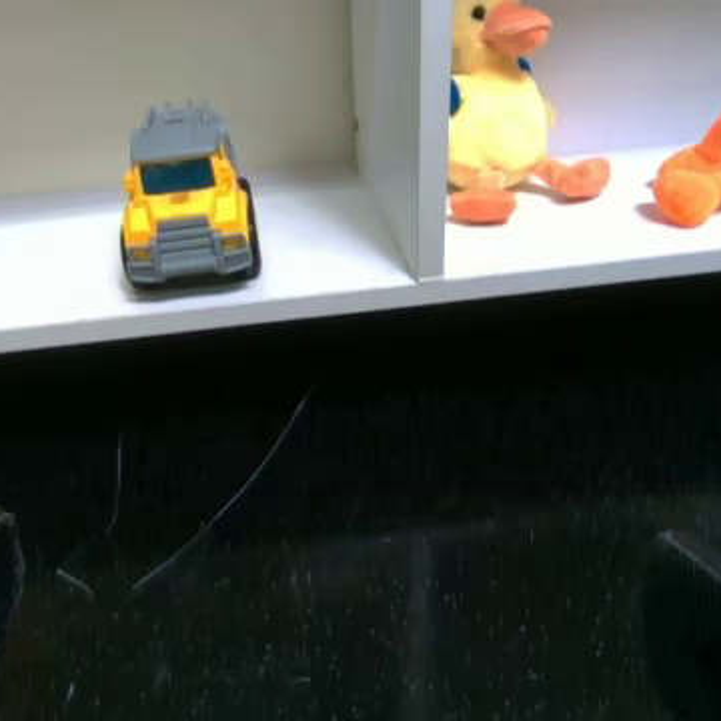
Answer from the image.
grip width for the truck: 0.054 m
dist the yellow duck near (501, 101) to the shelf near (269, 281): 0.159 m
